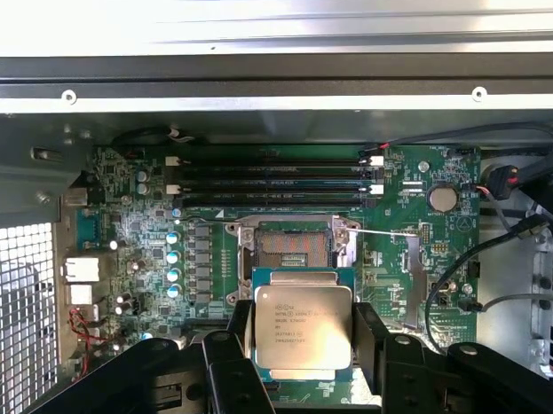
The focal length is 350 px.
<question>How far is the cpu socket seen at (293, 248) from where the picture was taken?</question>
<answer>Estimated at 26.5 centimetres.</answer>
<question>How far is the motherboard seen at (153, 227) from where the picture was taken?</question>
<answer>About 27.3 centimetres from the camera.</answer>
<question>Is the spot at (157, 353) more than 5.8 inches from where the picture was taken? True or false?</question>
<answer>false</answer>
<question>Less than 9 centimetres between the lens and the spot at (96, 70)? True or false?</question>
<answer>false</answer>
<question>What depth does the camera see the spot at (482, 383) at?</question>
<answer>I'd estimate 8.8 centimetres.</answer>
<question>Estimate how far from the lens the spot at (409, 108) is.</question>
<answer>It's 11.7 centimetres away.</answer>
